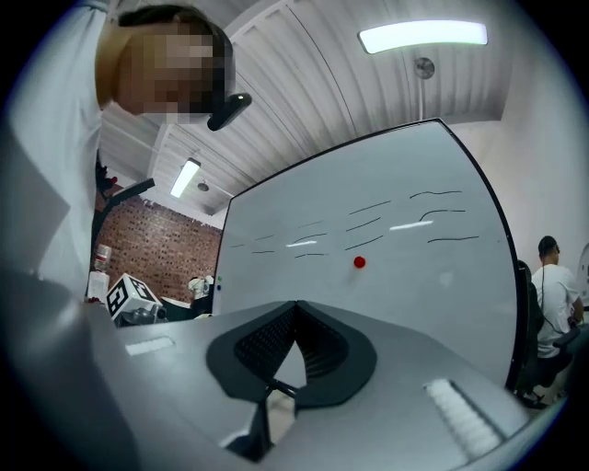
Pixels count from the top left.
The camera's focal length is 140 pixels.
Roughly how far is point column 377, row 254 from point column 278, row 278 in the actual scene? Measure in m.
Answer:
I'd say 0.33 m.
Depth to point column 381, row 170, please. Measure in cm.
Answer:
39 cm, roughly.
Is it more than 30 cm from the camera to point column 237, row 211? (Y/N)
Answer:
Y
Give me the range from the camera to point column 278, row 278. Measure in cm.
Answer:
It's 47 cm away.
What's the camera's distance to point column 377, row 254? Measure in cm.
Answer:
Maybe 33 cm.
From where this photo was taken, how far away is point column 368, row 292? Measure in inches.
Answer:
Around 12 in.
